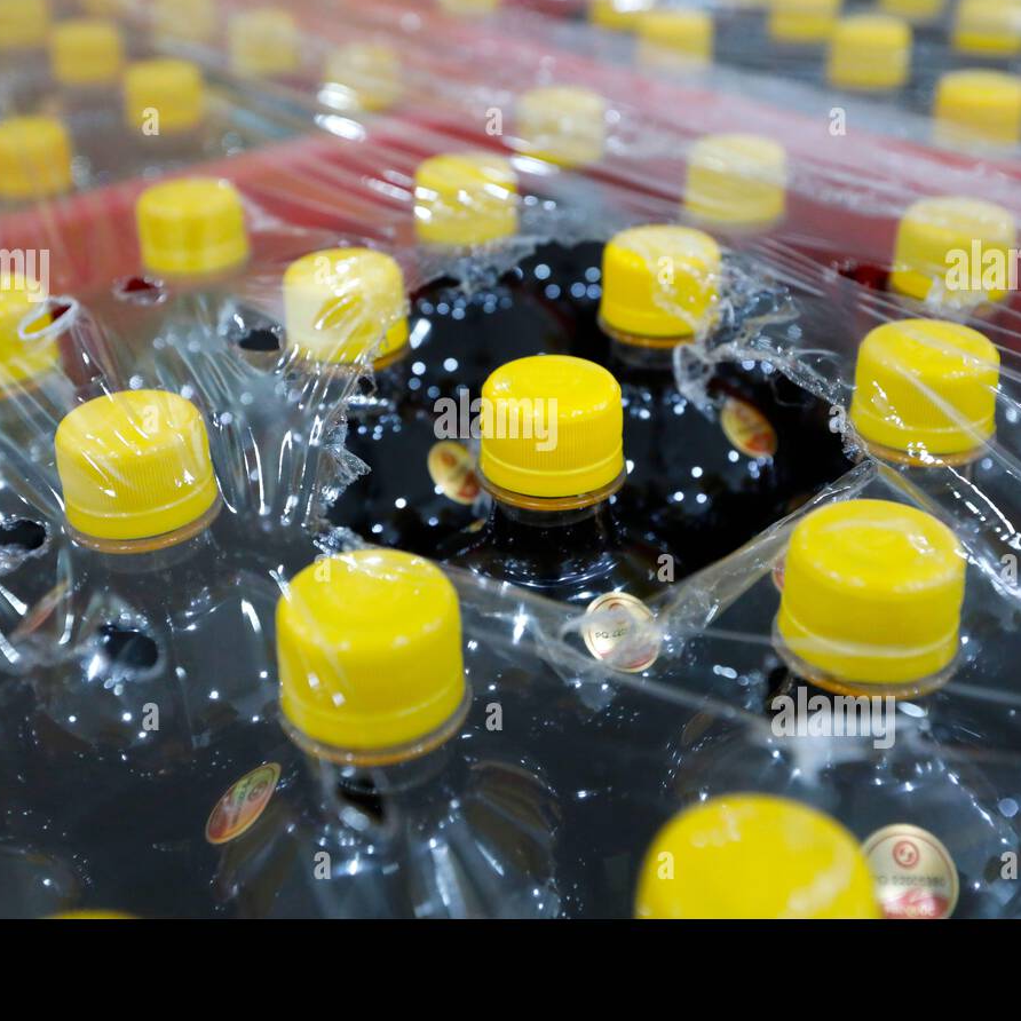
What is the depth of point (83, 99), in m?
0.48
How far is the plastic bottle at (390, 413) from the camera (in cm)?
29.8
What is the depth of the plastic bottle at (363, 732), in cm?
19.8
